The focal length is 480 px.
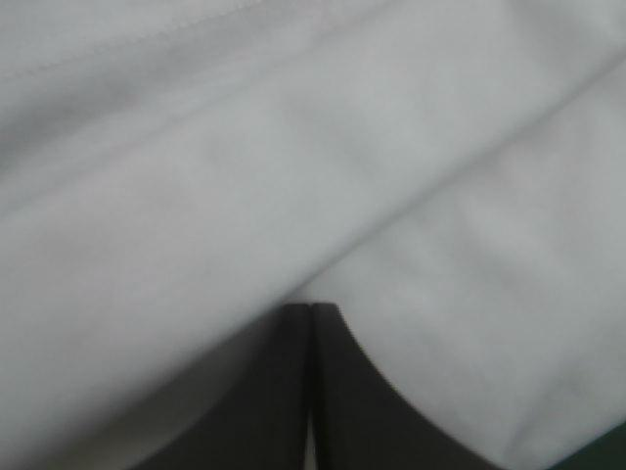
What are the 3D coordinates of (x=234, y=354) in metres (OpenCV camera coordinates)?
(-0.019, 0.036, 0.121)

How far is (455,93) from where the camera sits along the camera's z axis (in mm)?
137

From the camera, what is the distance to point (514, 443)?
138 millimetres

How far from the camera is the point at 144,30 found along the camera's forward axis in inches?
4.91

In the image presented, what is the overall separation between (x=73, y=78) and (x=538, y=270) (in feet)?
0.444

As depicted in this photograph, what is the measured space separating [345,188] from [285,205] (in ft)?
0.055

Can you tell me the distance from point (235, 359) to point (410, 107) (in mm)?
81

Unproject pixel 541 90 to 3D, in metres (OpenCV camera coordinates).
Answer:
(0.068, -0.035, 0.143)

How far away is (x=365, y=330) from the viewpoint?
0.426ft

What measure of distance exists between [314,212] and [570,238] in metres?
0.079

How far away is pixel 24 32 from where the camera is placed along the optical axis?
118 millimetres

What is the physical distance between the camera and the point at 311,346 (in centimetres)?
10.0

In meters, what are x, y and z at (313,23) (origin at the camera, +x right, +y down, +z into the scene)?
(0.001, -0.052, 0.134)

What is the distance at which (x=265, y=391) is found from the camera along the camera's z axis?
0.079 m

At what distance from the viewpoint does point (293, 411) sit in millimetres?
73

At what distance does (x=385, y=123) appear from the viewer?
0.429 feet

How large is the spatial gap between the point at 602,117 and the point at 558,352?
0.072 metres

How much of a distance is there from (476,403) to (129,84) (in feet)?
0.415
